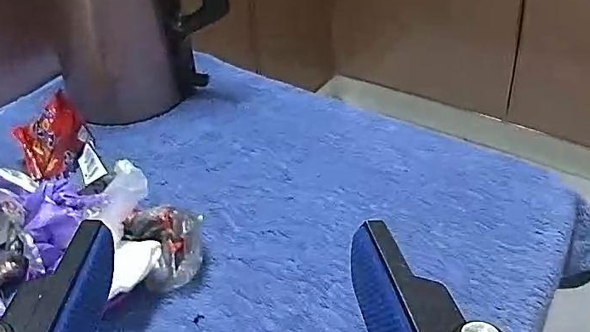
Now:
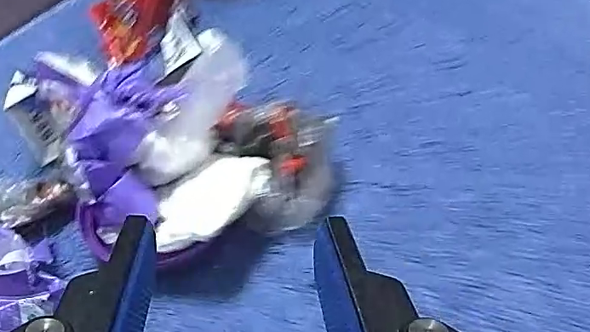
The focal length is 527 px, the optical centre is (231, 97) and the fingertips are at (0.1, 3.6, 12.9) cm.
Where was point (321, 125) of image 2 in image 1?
[193, 220]
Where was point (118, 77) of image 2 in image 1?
[54, 187]
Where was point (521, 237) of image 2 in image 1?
[328, 287]
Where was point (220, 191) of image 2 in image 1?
[132, 261]
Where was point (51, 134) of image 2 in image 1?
out of view
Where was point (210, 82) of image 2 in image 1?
[125, 192]
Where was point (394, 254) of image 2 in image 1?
[245, 300]
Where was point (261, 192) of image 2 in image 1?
[156, 264]
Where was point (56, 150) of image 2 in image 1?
[1, 238]
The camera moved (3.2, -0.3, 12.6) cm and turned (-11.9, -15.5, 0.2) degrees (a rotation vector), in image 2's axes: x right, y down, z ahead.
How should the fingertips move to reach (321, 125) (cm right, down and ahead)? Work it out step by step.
Match in image 1: (193, 220)
Lens distortion: too large to triangulate
Depth by eye ≈ 23.8 cm
Right of the camera = (x - centre x) * depth / focal length = (321 - 231) * 23.8 / 527 = 4.1 cm
Down from the camera = (y - centre y) * depth / focal length = (125 - 97) * 23.8 / 527 = 1.3 cm
From the fingertips = (right, down, depth) - fingertips = (4.1, 1.3, 23.8) - (0.1, 3.6, 12.9) = (4.0, -2.3, 10.9) cm
Is that point where the fingertips would close? no
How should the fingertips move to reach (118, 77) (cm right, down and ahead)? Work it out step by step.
Match in image 1: (54, 187)
Lens distortion: too large to triangulate
Depth by eye ≈ 27.2 cm
Right of the camera = (x - centre x) * depth / focal length = (118 - 231) * 27.2 / 527 = -5.8 cm
Down from the camera = (y - centre y) * depth / focal length = (77 - 97) * 27.2 / 527 = -1.0 cm
From the fingertips = (right, down, depth) - fingertips = (-5.8, -1.0, 27.2) - (0.1, 3.6, 12.9) = (-5.9, -4.6, 14.3) cm
Is that point where the fingertips would close? no
